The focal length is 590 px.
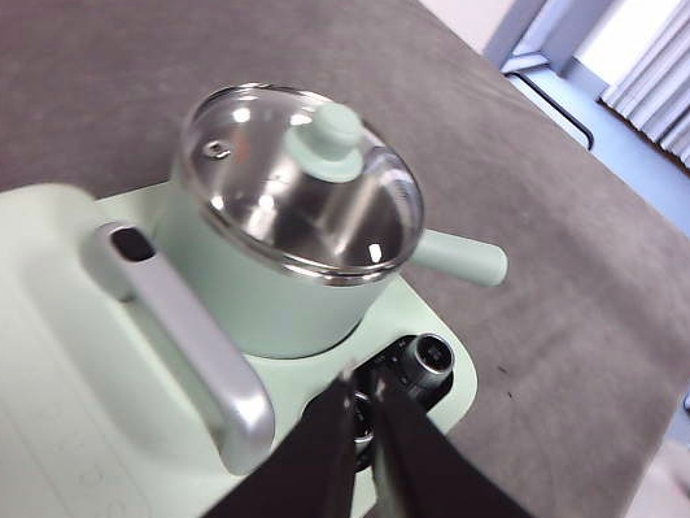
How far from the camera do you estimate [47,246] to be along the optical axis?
0.321 meters

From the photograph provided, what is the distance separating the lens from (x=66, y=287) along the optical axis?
1.018 feet

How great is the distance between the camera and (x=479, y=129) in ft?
2.648

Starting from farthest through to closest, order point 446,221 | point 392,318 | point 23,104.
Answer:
point 446,221 → point 23,104 → point 392,318

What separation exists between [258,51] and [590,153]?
0.529m

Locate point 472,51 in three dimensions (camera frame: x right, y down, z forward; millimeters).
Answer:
(213, -346, 971)

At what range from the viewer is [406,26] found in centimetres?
92.6

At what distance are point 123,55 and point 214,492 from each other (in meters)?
0.472

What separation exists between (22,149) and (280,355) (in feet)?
0.905

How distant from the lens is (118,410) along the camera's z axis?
281mm

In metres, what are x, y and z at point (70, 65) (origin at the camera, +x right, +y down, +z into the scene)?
(-0.253, -0.179, 0.552)

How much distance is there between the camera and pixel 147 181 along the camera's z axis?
50.1 cm

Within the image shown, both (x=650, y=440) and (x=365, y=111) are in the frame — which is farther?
(x=365, y=111)

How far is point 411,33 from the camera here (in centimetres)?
91.8

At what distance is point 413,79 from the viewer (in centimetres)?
81.9

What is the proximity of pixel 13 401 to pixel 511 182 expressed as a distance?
62.2cm

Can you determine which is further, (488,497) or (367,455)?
(367,455)

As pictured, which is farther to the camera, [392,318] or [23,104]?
[23,104]

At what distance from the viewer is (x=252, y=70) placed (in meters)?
0.671

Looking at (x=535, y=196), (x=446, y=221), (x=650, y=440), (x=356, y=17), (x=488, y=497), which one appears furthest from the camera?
(x=356, y=17)

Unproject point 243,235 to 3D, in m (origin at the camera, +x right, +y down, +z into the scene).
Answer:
(-0.053, -0.012, 0.310)

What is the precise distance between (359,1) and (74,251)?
72.8cm
